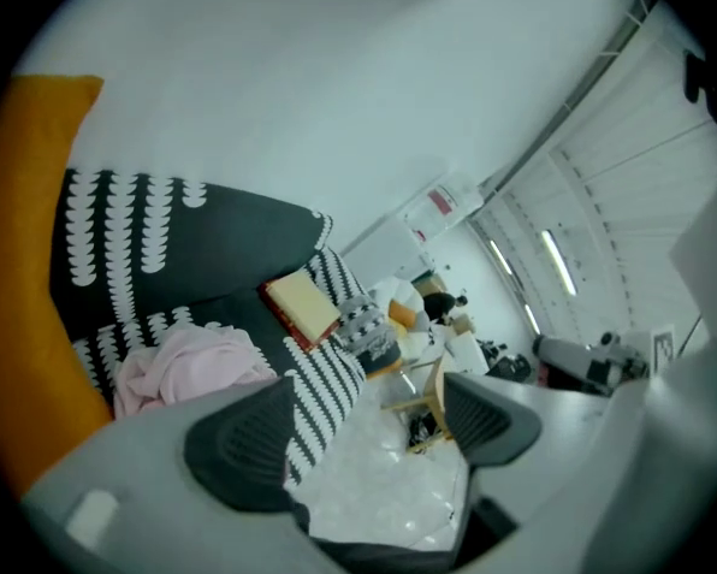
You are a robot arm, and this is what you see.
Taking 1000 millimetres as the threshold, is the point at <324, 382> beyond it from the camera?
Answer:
No.
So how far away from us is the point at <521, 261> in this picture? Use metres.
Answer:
Approximately 4.136 metres.
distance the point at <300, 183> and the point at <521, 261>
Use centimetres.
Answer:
Approximately 608.1 centimetres.
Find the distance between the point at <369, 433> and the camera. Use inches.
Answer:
Approximately 40.8 inches.
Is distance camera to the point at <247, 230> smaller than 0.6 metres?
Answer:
Yes.
